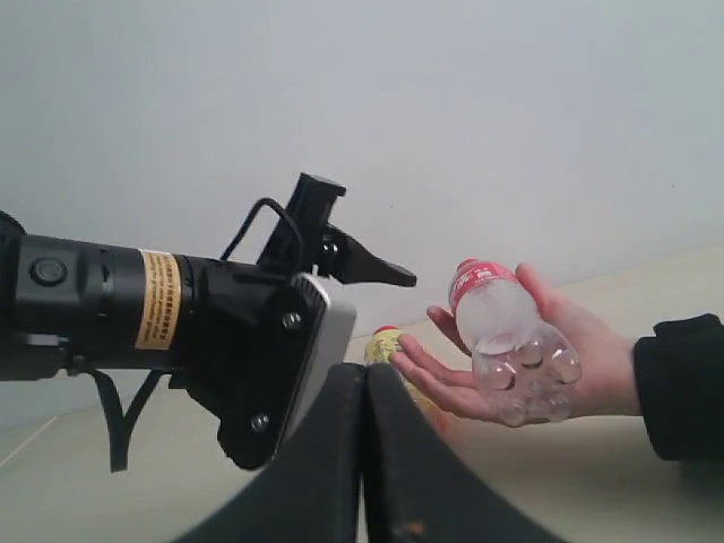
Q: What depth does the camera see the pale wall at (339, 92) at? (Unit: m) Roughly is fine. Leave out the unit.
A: 0.65
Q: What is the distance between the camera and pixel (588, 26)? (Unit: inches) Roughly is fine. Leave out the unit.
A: 22
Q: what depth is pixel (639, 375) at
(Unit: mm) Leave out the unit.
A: 324
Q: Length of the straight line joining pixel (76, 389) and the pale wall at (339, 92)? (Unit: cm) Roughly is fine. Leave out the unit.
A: 70
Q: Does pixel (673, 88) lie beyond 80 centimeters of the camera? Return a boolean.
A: false
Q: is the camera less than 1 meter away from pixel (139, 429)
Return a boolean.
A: true
